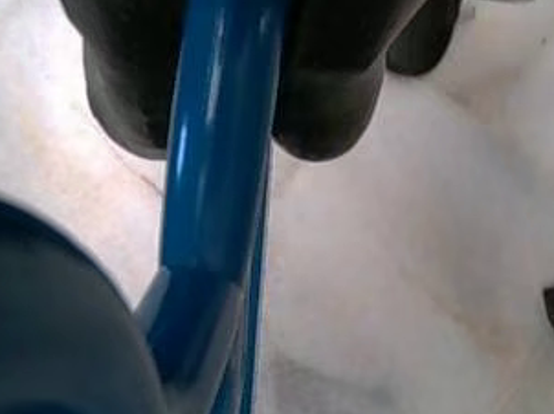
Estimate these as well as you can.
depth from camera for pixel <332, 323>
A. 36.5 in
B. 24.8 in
B.

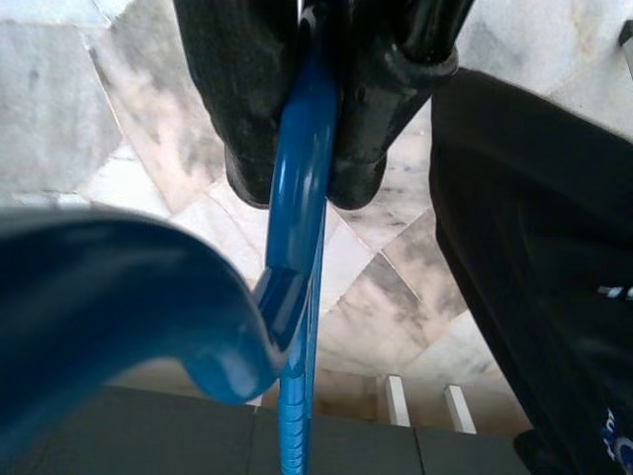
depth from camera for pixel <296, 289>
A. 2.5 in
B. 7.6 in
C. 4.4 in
A.

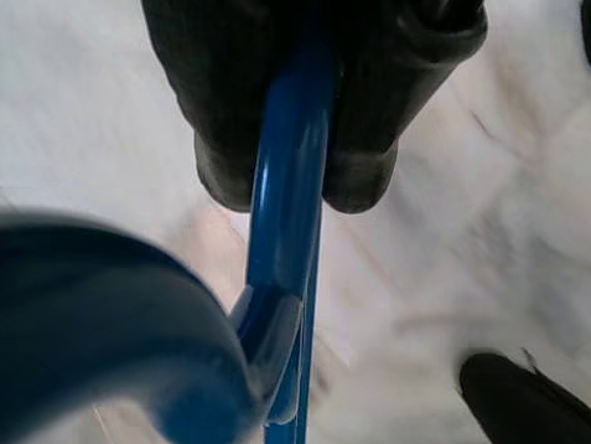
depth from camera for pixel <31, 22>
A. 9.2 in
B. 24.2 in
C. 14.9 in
B.

